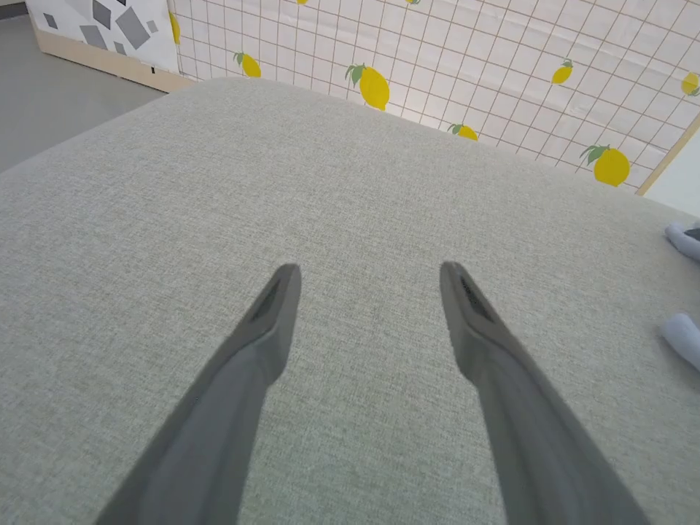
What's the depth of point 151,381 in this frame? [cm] 15.2 cm
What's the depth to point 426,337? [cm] 18.0 cm
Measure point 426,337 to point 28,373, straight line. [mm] 177 mm
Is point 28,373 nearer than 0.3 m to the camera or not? yes
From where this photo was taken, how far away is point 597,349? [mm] 190 mm
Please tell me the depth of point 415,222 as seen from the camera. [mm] 241 mm
